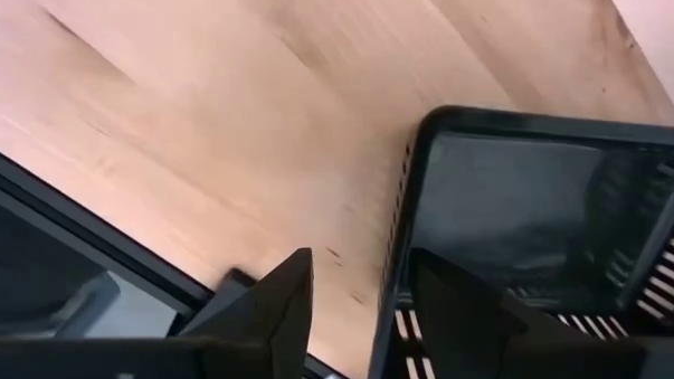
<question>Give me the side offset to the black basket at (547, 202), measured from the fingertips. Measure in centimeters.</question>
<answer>8.2 centimeters to the right</answer>
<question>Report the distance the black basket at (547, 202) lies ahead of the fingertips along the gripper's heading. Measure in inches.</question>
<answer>1.9 inches</answer>
